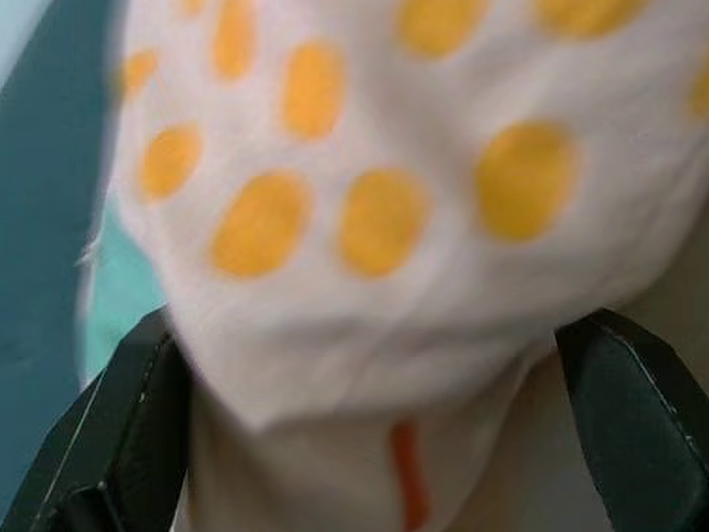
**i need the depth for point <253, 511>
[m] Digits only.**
0.087

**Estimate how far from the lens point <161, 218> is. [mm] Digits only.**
80

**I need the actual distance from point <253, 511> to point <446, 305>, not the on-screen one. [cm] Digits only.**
4.5

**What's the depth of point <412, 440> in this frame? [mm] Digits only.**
83

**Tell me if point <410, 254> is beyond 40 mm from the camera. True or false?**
True.

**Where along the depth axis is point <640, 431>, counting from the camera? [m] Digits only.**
0.084

